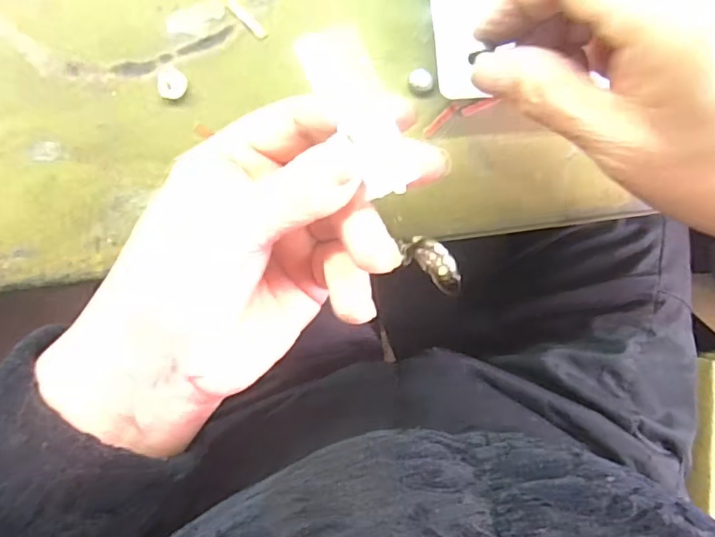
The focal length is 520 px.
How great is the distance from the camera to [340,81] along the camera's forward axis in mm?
168

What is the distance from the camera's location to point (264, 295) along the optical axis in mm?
201

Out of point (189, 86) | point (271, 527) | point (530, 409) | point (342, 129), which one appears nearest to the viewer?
point (271, 527)

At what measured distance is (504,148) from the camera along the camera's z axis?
0.240 metres

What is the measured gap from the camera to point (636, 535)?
147mm

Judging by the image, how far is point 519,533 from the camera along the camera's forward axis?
0.148 m

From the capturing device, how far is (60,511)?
18.5 centimetres

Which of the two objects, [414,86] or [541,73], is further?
[414,86]

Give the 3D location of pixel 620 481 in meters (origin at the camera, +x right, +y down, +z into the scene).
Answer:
(0.085, 0.069, 0.167)

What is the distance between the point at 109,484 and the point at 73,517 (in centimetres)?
1.5

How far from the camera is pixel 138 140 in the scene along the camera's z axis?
0.229m

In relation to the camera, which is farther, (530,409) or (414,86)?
(530,409)

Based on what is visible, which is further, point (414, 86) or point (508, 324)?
point (508, 324)

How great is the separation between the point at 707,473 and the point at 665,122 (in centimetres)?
41.9

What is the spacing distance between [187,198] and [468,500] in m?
0.134

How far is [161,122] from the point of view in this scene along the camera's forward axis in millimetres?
230

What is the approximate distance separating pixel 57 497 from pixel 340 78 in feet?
0.542

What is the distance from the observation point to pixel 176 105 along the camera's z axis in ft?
0.757

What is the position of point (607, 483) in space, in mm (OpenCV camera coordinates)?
(80, 68, 164)

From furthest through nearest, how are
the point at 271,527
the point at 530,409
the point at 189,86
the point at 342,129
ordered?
the point at 530,409, the point at 189,86, the point at 342,129, the point at 271,527

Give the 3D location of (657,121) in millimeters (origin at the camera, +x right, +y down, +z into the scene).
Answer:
(83, -41, 138)

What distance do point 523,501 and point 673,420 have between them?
296 millimetres

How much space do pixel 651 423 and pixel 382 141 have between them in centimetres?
30.9
